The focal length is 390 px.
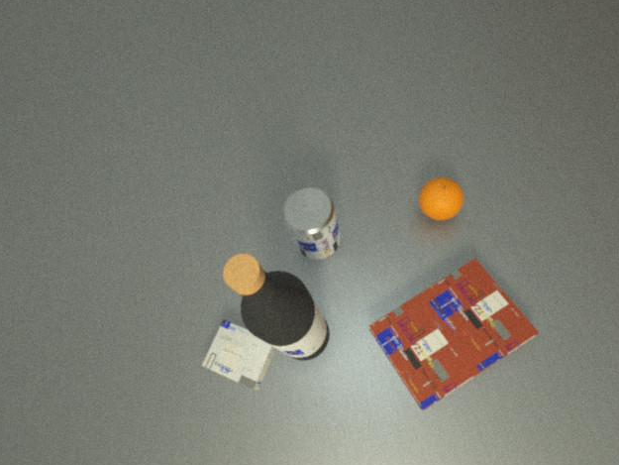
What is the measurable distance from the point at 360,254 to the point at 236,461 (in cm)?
34.1

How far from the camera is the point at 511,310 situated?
521 millimetres

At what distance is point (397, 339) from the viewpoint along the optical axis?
20.82 inches

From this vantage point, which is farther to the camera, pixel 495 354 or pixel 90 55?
pixel 90 55

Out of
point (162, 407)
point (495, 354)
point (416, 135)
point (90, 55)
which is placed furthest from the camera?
point (90, 55)

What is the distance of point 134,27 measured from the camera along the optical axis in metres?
0.940

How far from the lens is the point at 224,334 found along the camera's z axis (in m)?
0.575

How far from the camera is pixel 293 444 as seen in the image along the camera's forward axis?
528 millimetres

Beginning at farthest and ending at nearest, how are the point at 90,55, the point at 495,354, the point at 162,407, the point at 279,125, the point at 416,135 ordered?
1. the point at 90,55
2. the point at 279,125
3. the point at 416,135
4. the point at 162,407
5. the point at 495,354

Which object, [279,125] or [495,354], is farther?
[279,125]

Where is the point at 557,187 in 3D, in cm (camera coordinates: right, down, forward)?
(39.0, -7.0, 61.4)

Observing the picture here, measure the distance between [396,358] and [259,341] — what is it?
0.192 meters

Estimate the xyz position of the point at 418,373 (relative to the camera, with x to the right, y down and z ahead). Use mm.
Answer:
(142, 183, 508)

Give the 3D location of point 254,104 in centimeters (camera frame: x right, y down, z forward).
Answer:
(-11.0, -25.5, 78.2)

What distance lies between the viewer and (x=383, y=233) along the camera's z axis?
2.064 feet

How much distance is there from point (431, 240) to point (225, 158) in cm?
40.2

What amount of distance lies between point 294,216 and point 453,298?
24.6 cm

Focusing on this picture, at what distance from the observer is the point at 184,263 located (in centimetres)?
66.4

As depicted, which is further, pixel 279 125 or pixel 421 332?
pixel 279 125

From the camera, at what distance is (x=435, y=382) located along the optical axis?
0.501 metres

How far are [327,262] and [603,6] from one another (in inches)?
28.54

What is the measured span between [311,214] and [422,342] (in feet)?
0.745

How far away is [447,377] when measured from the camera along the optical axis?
0.501 metres
